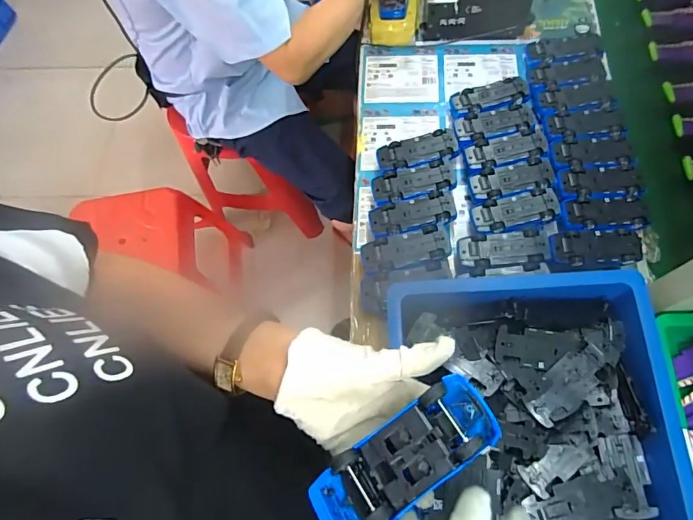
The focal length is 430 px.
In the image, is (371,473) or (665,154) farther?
(665,154)

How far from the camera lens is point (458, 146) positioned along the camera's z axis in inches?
26.20

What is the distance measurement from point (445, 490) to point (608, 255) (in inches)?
17.03

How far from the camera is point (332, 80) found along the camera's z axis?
115.5 centimetres

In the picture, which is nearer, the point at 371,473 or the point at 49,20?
the point at 371,473

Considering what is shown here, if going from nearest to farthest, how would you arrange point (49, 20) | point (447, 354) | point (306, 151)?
point (447, 354) < point (306, 151) < point (49, 20)

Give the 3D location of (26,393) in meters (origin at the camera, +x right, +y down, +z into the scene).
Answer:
(-0.143, 0.061, 0.214)

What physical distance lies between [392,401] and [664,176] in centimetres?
60.2

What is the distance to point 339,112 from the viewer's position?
1474 mm

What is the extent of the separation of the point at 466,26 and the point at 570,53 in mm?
193

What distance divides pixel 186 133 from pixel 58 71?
1.294 m

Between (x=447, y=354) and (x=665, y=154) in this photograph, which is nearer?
(x=447, y=354)

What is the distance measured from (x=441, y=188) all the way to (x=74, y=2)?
227.6 centimetres

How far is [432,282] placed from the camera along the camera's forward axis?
52.3 cm

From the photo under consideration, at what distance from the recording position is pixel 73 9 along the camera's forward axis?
2.098m

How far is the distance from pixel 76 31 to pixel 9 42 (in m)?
0.259

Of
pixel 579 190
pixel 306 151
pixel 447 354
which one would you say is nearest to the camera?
pixel 447 354

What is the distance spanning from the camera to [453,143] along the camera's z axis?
66.5cm

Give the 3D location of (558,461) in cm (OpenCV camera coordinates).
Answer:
(25.3, 24.0, 48.2)

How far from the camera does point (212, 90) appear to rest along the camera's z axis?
37.52 inches

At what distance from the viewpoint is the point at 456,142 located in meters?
0.666

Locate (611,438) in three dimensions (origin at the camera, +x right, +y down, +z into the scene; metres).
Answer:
(0.322, 0.217, 0.483)

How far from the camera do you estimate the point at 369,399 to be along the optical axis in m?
0.310
